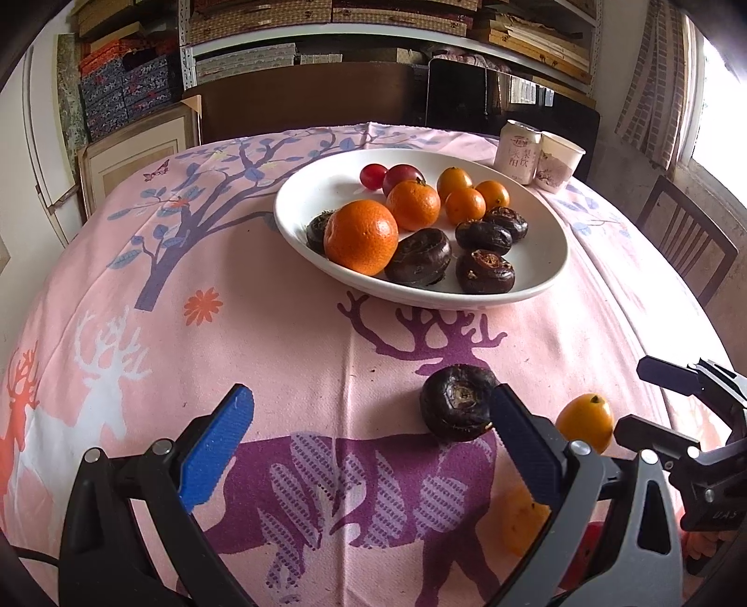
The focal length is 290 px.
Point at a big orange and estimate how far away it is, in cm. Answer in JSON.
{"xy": [362, 236], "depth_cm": 15.0}
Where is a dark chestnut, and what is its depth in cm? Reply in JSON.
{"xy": [455, 397], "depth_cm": 12.6}
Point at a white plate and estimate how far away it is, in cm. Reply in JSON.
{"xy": [325, 184], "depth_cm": 27.1}
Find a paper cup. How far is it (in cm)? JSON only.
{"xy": [561, 154], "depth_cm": 29.7}
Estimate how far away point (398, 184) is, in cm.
22.1
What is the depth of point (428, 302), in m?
0.148
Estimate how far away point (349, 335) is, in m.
0.170
